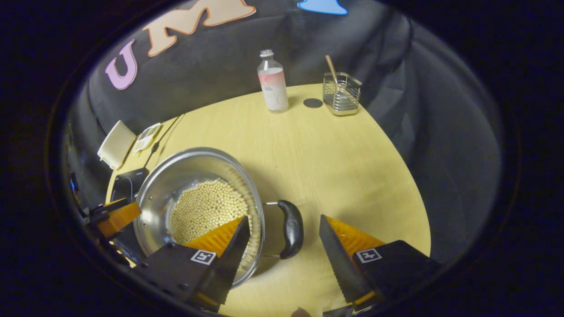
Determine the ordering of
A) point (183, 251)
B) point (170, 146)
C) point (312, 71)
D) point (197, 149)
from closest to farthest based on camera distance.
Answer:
1. point (183, 251)
2. point (197, 149)
3. point (170, 146)
4. point (312, 71)

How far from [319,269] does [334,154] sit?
24.3cm

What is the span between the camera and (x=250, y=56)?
0.348 m

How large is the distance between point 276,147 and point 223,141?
5.52 inches

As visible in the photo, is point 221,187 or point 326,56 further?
point 326,56

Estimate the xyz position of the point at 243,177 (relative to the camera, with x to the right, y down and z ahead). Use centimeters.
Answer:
(-5.0, 2.8, 18.6)

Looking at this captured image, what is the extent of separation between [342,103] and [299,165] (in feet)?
0.688

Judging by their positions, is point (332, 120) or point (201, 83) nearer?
point (332, 120)

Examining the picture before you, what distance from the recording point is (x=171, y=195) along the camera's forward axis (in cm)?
23.7

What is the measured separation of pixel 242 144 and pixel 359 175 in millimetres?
263

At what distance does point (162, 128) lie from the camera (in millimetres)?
453

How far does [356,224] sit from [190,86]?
2.122 feet

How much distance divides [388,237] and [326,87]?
416mm

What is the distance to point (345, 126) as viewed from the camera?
327mm

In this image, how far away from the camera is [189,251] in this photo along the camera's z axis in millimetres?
63

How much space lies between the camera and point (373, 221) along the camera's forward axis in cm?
18.7

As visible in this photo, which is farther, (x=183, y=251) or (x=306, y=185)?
(x=306, y=185)

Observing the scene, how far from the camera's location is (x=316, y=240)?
18.7 cm

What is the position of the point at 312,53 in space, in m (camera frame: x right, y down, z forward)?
(0.099, -0.397, 0.360)

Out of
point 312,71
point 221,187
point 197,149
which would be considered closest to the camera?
point 197,149

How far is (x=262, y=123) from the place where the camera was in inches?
14.41

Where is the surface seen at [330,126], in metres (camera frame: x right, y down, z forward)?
(0.116, -0.089, 0.332)

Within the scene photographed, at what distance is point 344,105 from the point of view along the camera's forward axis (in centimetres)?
32.0
